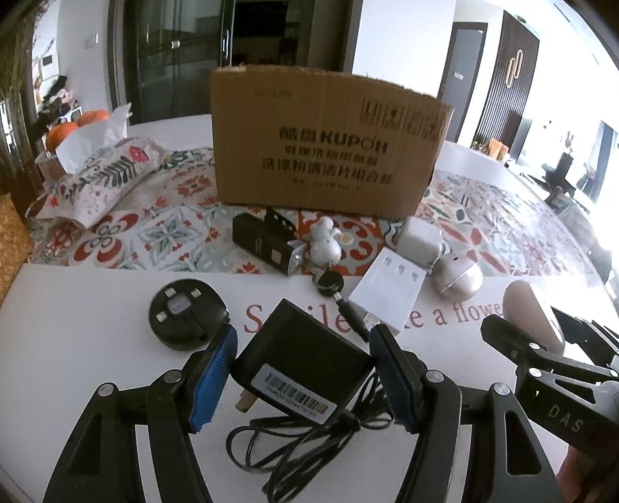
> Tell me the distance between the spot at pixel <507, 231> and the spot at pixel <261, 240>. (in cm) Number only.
40.0
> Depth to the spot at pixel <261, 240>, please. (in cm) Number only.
20.4
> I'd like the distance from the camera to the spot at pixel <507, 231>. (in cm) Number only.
32.5
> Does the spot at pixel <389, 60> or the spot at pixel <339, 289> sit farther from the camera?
spot at pixel <389, 60>
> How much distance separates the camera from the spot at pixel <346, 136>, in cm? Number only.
20.7
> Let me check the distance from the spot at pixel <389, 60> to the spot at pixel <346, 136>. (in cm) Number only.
143.4
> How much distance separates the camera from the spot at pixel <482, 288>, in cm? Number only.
22.4
